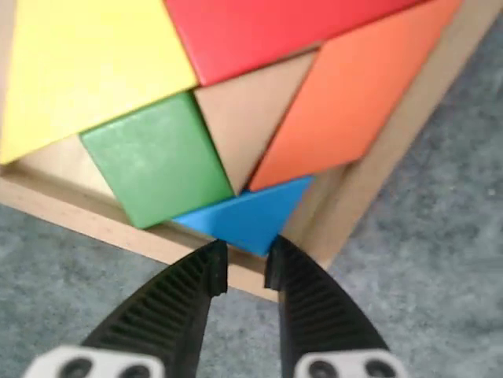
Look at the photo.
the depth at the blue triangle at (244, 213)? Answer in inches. Around 5 inches.
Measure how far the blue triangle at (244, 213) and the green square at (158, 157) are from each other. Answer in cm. Straight line: 3 centimetres.
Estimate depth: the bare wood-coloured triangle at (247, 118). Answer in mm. The bare wood-coloured triangle at (247, 118) sits about 105 millimetres away.
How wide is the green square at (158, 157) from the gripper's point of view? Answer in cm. About 4 centimetres across.
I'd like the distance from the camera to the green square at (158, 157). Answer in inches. Somewhere near 4 inches.
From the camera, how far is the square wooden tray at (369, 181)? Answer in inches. The square wooden tray at (369, 181) sits about 4 inches away.
